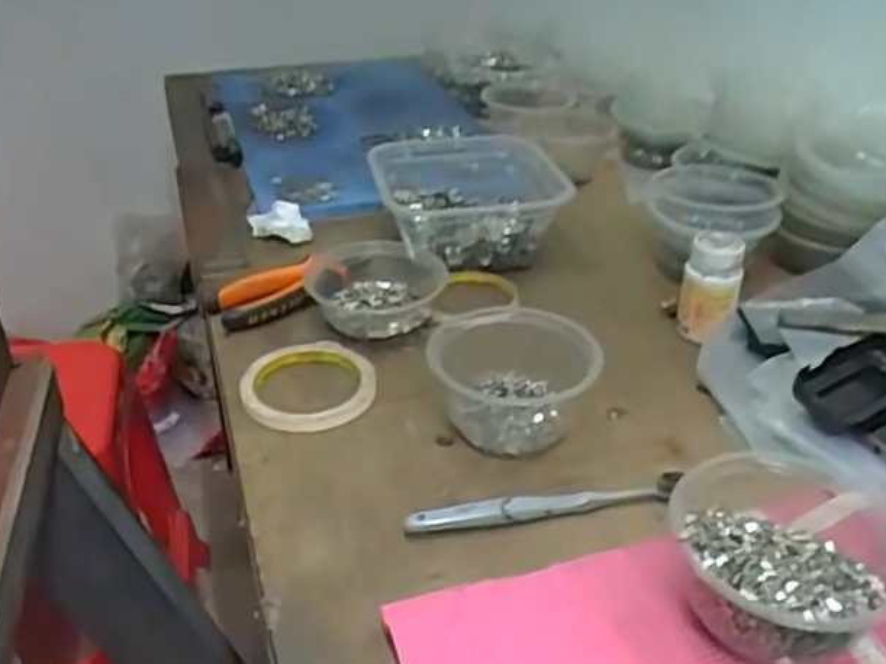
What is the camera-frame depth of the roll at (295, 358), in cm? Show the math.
Edge pixels: (240, 398), (376, 378)
Real span across the view ≈ 10.3 cm
Apparent span = √((376 − 240)² + (398 − 378)²) = 137 px
Focal length ≈ 860 px
Depth = focal length × real span ÷ apparent span = 860 × 10.3 ÷ 137 = 64.7 cm
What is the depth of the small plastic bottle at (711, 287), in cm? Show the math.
Edge pixels: (721, 231), (700, 343)
Real span across the view ≈ 9.2 cm
Apparent span = √((721 − 700)² + (343 − 231)²) = 114 px
Depth = focal length × real span ÷ apparent span = 860 × 9.2 ÷ 114 = 69.4 cm
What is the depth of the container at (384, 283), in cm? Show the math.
Edge pixels: (302, 283), (447, 283)
Real span across the view ≈ 12.5 cm
Apparent span = 447 − 302 = 145 px
Depth = focal length × real span ÷ apparent span = 860 × 12.5 ÷ 145 = 74.1 cm
